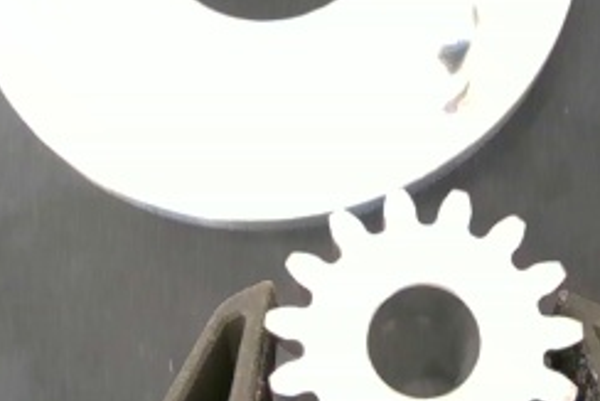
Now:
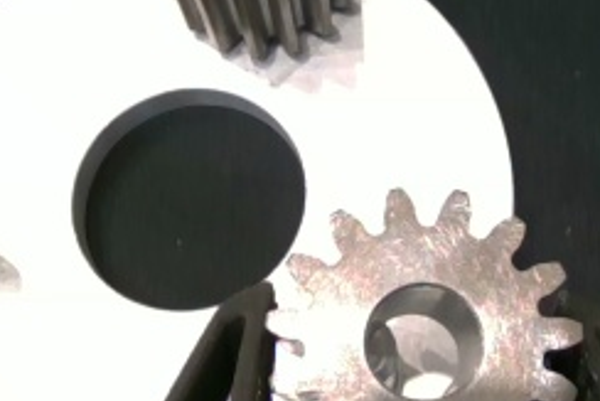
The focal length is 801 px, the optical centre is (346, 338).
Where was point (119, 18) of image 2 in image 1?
out of view
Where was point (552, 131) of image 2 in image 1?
out of view
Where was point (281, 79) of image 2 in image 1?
out of view
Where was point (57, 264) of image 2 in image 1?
out of view
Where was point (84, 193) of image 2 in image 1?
out of view
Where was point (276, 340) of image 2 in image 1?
on the gripper
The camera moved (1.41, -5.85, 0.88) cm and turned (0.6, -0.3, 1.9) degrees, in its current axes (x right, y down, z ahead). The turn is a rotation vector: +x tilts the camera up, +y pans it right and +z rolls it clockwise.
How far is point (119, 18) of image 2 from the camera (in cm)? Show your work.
In image 1: out of view, so can't triangulate
Depth by eye ≈ 17.4 cm
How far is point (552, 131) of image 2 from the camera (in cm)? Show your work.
In image 1: out of view, so can't triangulate
Depth by eye ≈ 17.4 cm
